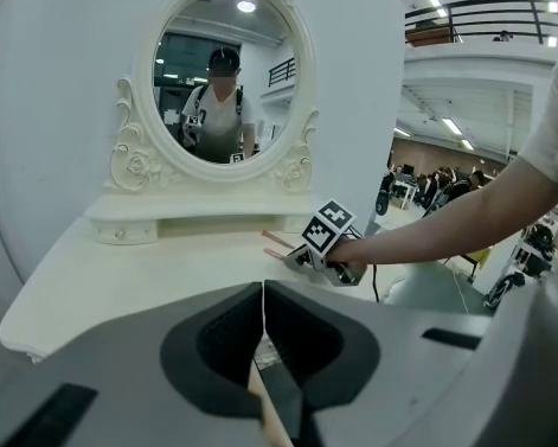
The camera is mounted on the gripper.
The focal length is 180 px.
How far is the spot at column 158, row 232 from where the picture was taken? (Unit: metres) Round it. 0.42 metres
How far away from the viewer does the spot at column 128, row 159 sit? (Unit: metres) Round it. 0.36 metres
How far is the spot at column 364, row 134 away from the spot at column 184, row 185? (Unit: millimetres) 782 millimetres
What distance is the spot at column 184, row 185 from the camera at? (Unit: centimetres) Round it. 48 centimetres
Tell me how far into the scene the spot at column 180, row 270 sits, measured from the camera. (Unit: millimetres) 365 millimetres
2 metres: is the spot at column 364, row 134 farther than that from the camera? No
